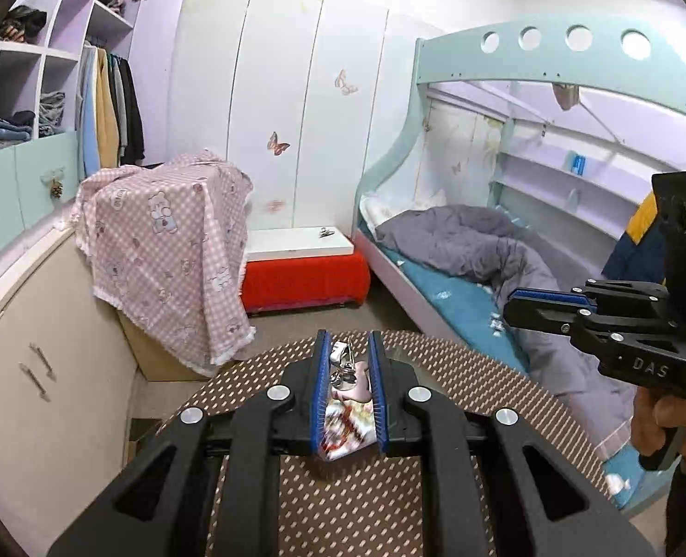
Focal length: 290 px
Which object lies further away from the lens, the round table at x=347, y=514 or pixel x=284, y=77?
=> Looks like pixel x=284, y=77.
nearer the camera? the red chest at x=301, y=279 or the pink checked cloth at x=172, y=242
=> The pink checked cloth, by the look of it.
Estimate the camera's range to the bunk bed at x=549, y=159. Round it.
=> 1.4 metres.
Is it the case that the rumpled grey quilt at x=477, y=247 is closer to the camera than pixel x=320, y=284?
=> yes
Can you tell how far pixel x=428, y=228 is from the camera? Round it.
=> 1.5 metres from the camera.
